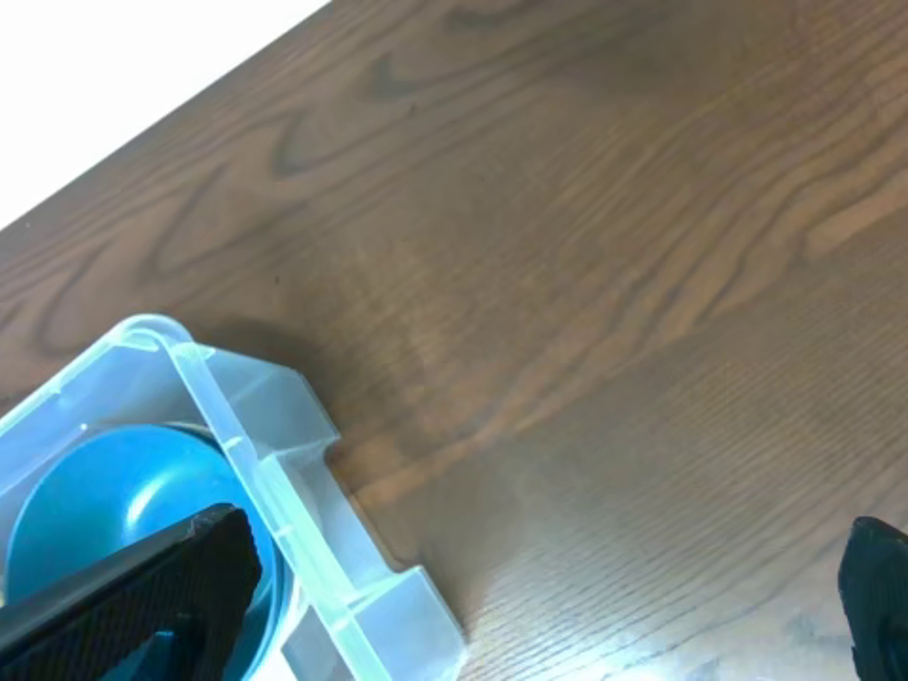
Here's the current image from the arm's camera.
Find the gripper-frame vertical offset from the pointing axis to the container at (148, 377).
95 millimetres down.
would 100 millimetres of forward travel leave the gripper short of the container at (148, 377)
Yes.
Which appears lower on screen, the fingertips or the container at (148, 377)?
The fingertips.
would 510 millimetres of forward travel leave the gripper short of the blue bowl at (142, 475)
No.
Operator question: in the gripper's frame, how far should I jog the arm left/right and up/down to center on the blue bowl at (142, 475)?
257 millimetres left, then 172 millimetres down.
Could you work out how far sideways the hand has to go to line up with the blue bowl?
257 millimetres left.
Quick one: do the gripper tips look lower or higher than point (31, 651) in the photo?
Higher.
